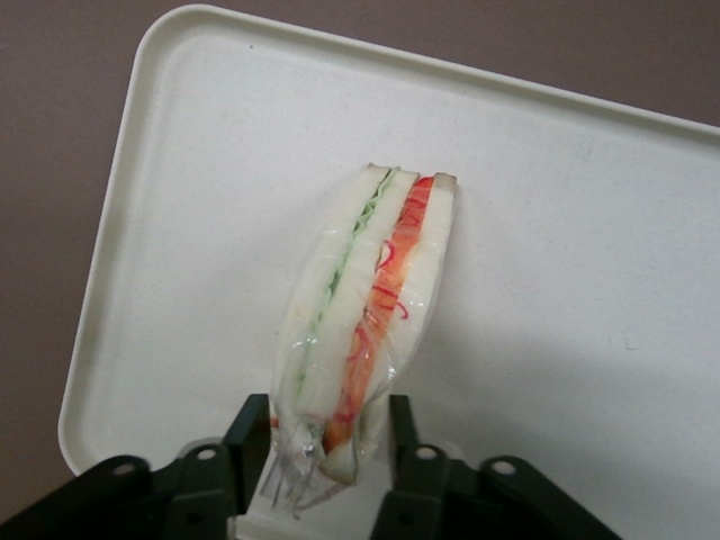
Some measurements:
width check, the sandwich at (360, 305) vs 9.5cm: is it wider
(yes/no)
No.
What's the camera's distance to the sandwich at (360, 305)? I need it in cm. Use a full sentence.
Relative to the camera, the sandwich at (360, 305) sits at a depth of 15.1cm.
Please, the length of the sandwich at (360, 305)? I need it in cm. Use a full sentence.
The longest visible dimension of the sandwich at (360, 305) is 14.0cm.
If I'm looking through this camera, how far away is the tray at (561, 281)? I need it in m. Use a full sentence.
The distance from the camera to the tray at (561, 281) is 0.217m.
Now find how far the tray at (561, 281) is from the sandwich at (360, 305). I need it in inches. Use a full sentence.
As the crow flies, the sandwich at (360, 305) to the tray at (561, 281) is 4.7in.
